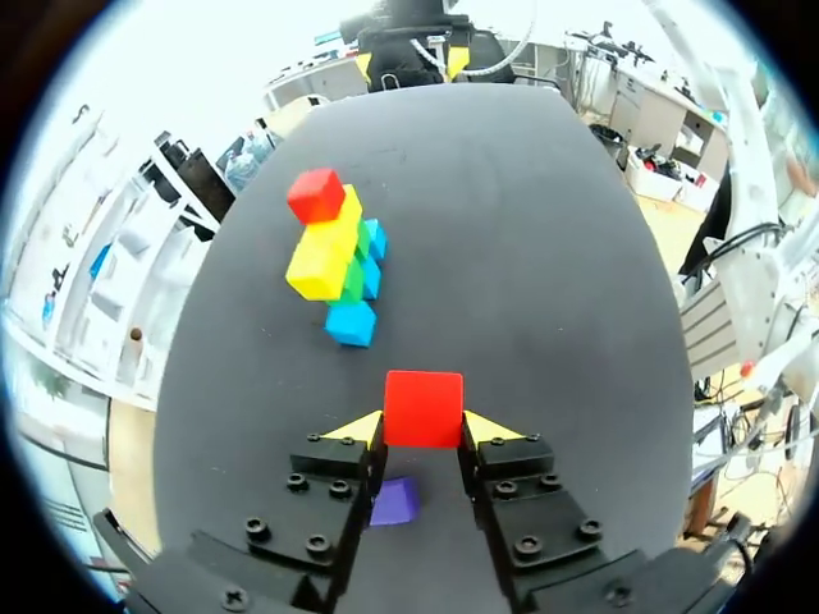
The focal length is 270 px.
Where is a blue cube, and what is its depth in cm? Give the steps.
Pixel: (351, 320)
Edges: (327, 319), (374, 325)
Span in the image = √((374 − 327)² + (325 − 319)²) = 47 px
Physical span ≈ 4.1 cm
Depth = focal length × physical span ÷ span in the image = 270 × 4.1 ÷ 47 = 23.6 cm
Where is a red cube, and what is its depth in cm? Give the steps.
Pixel: (422, 399)
Edges: (384, 409), (462, 409)
Span in the image = 462 − 384 = 78 px
Physical span ≈ 3.2 cm
Depth = focal length × physical span ÷ span in the image = 270 × 3.2 ÷ 78 = 11.1 cm
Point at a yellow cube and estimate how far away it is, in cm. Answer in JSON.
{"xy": [316, 271], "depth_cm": 16.5}
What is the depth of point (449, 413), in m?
0.104
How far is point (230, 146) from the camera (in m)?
1.489
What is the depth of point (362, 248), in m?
0.226
